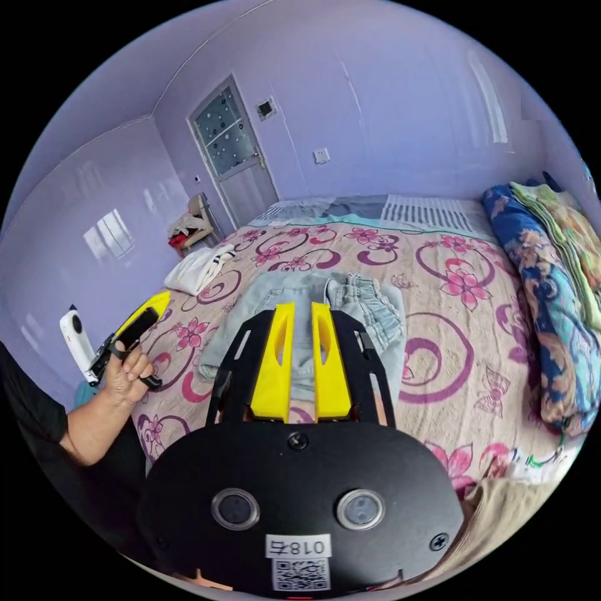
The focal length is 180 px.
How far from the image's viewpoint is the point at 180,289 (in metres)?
0.684

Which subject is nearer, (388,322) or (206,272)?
(388,322)

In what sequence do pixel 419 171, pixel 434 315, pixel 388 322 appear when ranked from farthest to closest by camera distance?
1. pixel 419 171
2. pixel 434 315
3. pixel 388 322

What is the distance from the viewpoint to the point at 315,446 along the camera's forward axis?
43 millimetres

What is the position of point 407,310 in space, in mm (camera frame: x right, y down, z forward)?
(228, 8, 349)

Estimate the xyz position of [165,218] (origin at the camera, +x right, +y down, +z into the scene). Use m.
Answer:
(-1.985, -1.272, 1.888)

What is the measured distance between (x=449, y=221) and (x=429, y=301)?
59.6 centimetres

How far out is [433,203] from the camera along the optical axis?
2.437 ft

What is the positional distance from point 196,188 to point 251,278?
2326mm

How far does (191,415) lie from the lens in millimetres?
289

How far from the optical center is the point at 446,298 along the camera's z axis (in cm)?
33.5

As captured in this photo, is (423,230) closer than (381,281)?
No

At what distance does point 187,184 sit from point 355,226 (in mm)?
2608

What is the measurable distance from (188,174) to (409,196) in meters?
2.628

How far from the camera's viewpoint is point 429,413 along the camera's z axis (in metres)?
0.208

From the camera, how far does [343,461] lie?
39 millimetres

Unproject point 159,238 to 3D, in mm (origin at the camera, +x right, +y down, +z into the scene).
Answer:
(-2041, -972, 1904)

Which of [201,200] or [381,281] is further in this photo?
[201,200]

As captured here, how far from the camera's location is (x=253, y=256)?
0.734 meters

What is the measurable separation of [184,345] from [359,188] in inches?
53.48

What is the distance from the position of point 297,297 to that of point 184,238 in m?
2.346

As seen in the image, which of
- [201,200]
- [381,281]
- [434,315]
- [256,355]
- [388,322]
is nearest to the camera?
[256,355]

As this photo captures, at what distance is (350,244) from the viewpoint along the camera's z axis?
0.601 m
